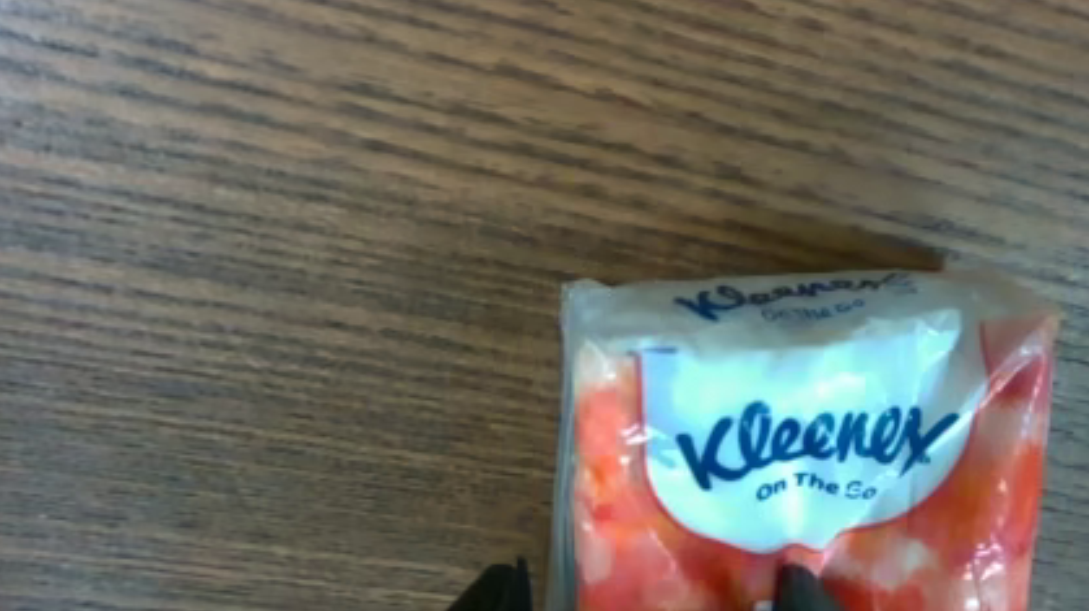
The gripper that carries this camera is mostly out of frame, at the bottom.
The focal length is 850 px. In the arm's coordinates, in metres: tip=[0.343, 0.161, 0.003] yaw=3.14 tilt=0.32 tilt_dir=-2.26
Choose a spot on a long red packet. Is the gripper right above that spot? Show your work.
Long red packet: at (809, 412)
Going straight down, the gripper lands at: (647, 606)
Error right in the image ~ 0.013 m
Error up in the image ~ 0.027 m
Image right, in the arm's axes = (cos(yaw), sin(yaw)) = (cos(3.14), sin(3.14)) = (-1.000, 0.002)
Image up, in the arm's axes = (-sin(yaw), cos(yaw)) = (-0.002, -1.000)
Move = error right * image right + error up * image up = 0.013 * (-1.000, 0.002) + 0.027 * (-0.002, -1.000) = (-0.013, -0.027) m
Target = tip + move = (0.343, 0.161) + (-0.013, -0.027) = (0.330, 0.134) m
Length of the move = sqrt((-0.013)**2 + (-0.027)**2) = 0.030 m
Lined up (within 0.02 m)? 0.030 >= 0.02, so no
